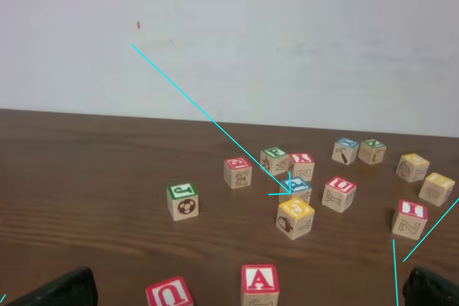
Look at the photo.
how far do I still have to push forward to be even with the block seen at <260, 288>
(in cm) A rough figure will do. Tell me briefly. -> Approx. 12 centimetres.
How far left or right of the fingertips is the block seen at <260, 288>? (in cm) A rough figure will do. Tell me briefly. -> Roughly 1 centimetre right.
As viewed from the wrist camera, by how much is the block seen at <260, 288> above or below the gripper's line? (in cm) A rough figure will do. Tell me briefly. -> Target offset 12 centimetres down.
